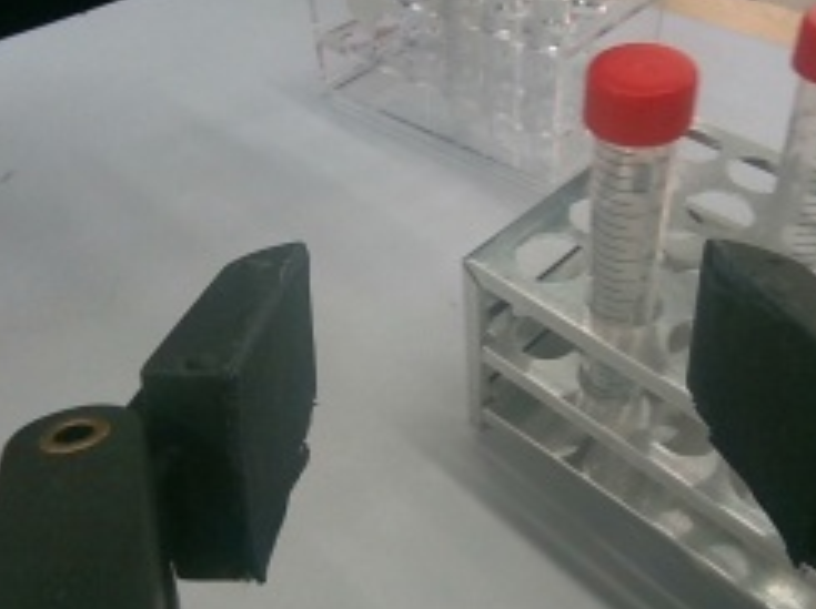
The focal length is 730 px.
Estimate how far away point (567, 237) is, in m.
0.197
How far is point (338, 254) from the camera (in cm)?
30.5
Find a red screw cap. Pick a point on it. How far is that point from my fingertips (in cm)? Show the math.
Where the fingertips would meet: at (509, 344), depth ≈ 11.2 cm
Red screw cap: at (641, 78), depth ≈ 13.4 cm
Forward = object depth − fingertip depth = 13.4 − 11.2 = 2.2 cm
Right of the fingertips ≈ 2.6 cm
Down from the fingertips ≈ -4.8 cm
Straight-line distance = √(forward² + right² + down²) = √(2.2² + 2.6² + (-4.8)²) = 5.9 cm
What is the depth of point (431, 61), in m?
0.336
